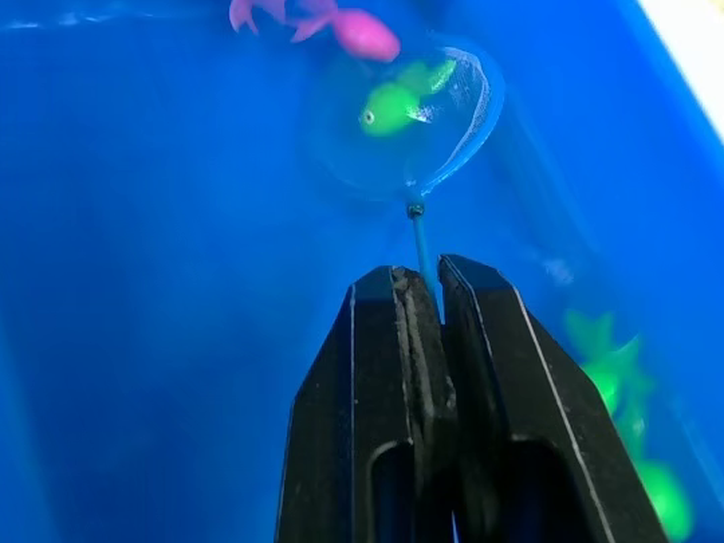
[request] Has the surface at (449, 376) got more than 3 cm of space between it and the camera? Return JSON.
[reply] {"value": true}
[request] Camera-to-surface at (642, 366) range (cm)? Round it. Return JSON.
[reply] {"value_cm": 19}
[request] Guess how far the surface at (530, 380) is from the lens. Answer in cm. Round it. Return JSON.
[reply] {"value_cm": 6}
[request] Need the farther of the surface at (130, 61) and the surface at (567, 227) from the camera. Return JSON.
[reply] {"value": "surface at (567, 227)"}
